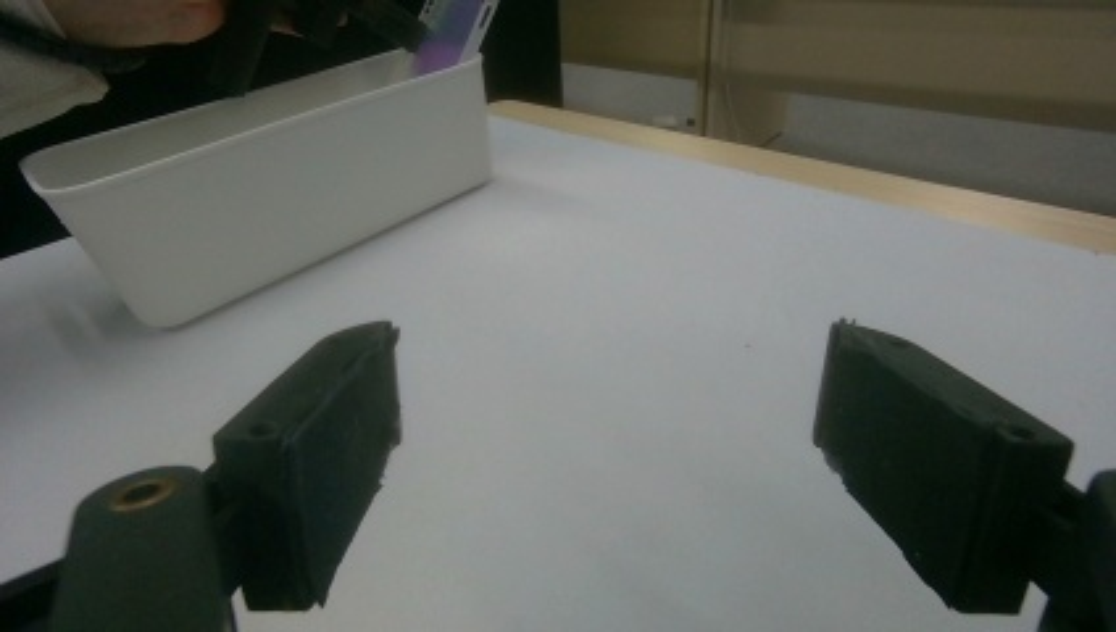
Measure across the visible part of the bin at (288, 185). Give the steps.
Actual span ≈ 25.8 cm
Edges: (82, 248), (483, 95)
Span in the image = √((483 - 82)² + (248 - 95)²) = 429 px
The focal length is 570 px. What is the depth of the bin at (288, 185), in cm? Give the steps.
Distance = focal length · actual span / span in the image = 570 · 25.8 / 429 = 34.3 cm
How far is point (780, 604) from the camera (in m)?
0.181
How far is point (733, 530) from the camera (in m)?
0.203
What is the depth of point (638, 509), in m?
0.214
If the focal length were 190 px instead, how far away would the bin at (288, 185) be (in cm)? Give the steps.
Distance = focal length · actual span / span in the image = 190 · 25.8 / 429 = 11.4 cm
